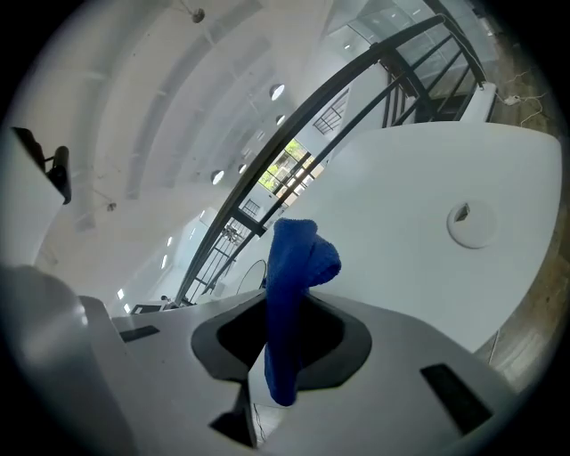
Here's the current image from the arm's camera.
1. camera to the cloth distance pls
9.2 cm
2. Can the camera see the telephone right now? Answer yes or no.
no
